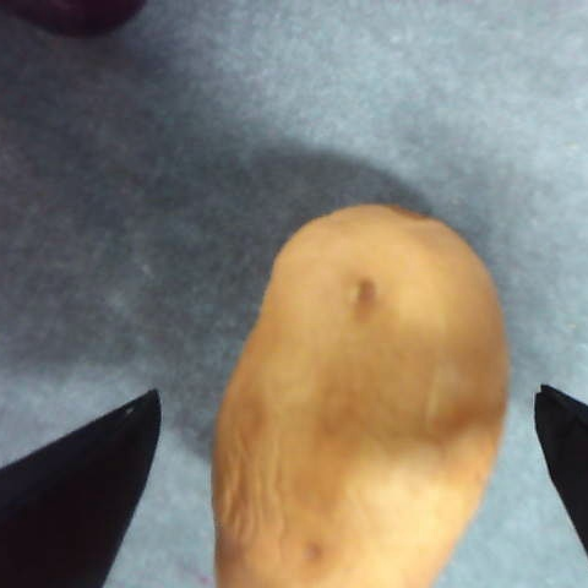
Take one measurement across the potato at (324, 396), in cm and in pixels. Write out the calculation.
Actual size ≈ 5.7 cm
Opposite edges: (223, 396), (507, 396)
Size in pixels = 507 - 223 = 284 px
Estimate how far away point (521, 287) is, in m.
0.147
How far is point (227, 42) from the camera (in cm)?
13.3
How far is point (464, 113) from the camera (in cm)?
13.7
